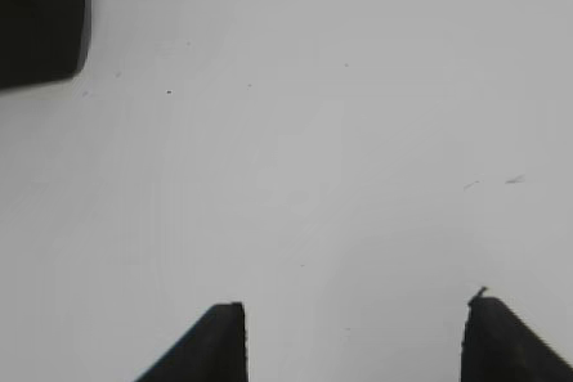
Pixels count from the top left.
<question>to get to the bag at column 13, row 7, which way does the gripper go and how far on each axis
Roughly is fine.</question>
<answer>left by 203mm, up by 32mm, forward by 312mm</answer>
